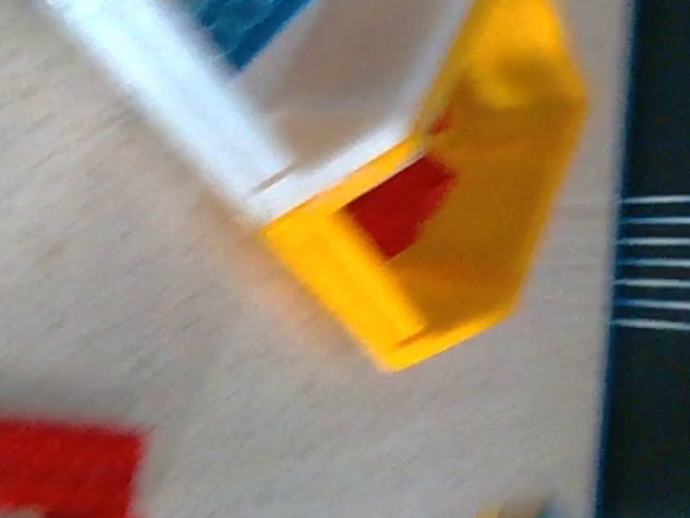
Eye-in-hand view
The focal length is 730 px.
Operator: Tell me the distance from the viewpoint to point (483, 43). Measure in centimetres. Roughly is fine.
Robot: 40 centimetres
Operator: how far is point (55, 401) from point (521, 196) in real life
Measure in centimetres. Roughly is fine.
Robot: 25 centimetres
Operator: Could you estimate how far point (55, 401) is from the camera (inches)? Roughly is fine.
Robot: 10 inches
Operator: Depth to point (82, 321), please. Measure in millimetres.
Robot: 265 millimetres
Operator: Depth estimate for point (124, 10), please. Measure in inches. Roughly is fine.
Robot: 9 inches
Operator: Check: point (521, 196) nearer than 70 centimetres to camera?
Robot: Yes
